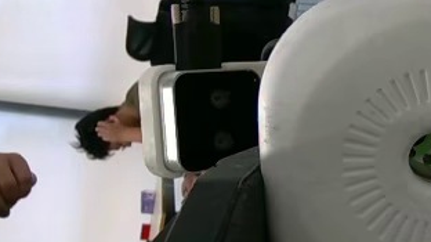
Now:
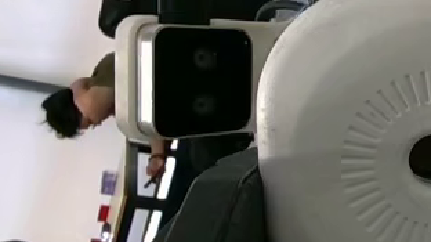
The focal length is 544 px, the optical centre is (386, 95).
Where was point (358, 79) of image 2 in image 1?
moved
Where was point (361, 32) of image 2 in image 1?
moved
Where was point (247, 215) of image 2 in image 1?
on the gripper
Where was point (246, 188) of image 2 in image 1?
on the gripper
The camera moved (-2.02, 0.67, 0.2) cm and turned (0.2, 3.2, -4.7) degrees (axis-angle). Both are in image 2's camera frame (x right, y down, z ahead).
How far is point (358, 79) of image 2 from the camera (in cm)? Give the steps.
Same point in image 1: it moved, so can't triangulate
Depth ~ 8.0 cm
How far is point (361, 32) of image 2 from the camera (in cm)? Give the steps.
Same point in image 1: it moved, so can't triangulate
Depth ~ 7.9 cm
